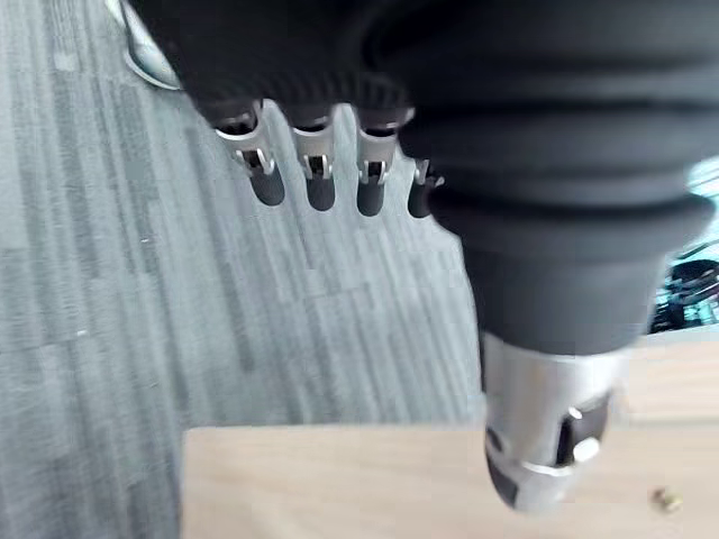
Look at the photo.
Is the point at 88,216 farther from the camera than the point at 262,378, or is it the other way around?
point at 262,378
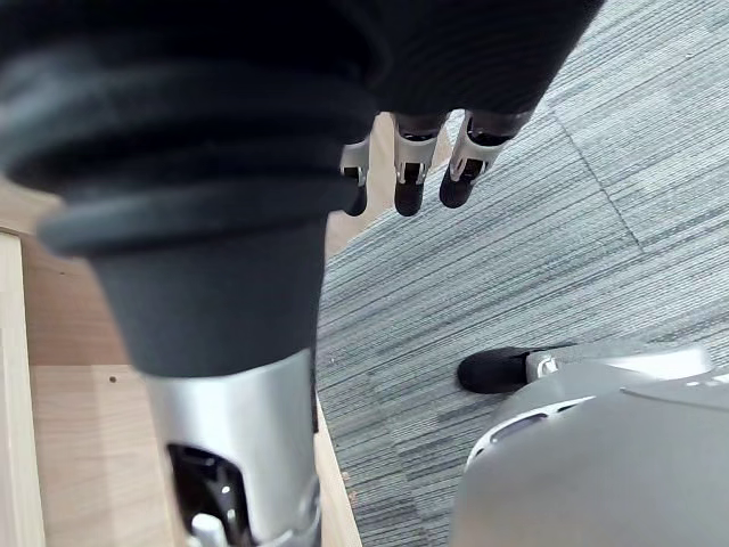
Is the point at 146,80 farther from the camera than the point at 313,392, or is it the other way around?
point at 313,392
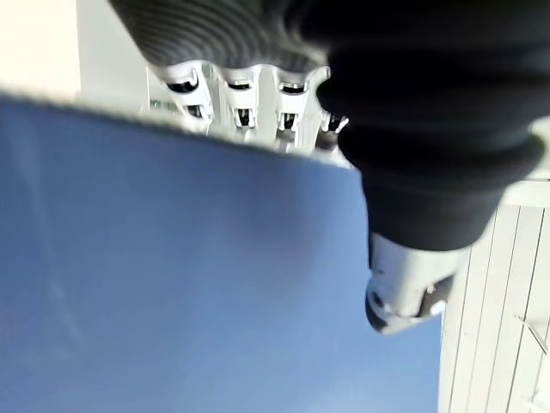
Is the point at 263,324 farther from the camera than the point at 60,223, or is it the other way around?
point at 263,324
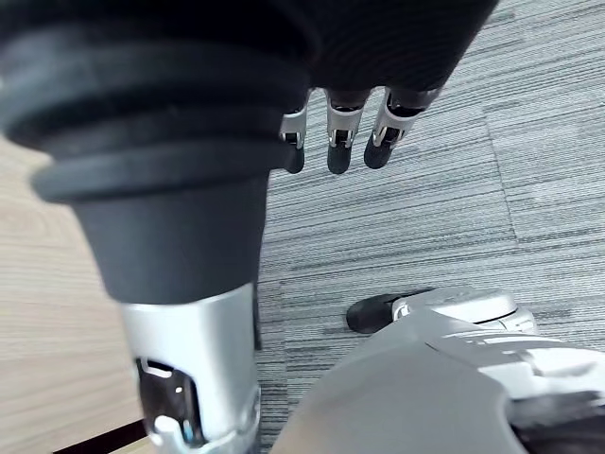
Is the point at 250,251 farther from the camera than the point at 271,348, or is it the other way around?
point at 271,348
